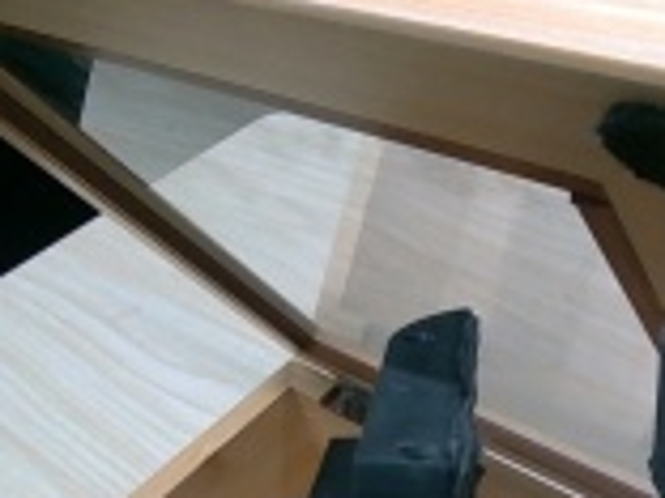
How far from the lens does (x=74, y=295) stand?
22.98 inches

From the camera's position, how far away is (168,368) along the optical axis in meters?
0.508

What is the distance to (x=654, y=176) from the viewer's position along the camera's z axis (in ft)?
0.249

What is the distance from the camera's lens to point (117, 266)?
59.8cm

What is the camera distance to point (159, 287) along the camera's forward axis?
1.871 ft

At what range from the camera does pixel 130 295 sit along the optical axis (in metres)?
0.570

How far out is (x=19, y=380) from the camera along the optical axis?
0.531 metres

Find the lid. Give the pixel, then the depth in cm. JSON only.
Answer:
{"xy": [441, 10], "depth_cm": 7.8}

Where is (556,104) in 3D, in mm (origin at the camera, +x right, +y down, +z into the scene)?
(19, -12, 76)

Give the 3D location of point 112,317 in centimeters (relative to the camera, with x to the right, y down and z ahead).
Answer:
(-12.2, 4.0, 55.5)

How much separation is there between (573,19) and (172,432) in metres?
0.422

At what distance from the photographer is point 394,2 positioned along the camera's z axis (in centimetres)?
8.1
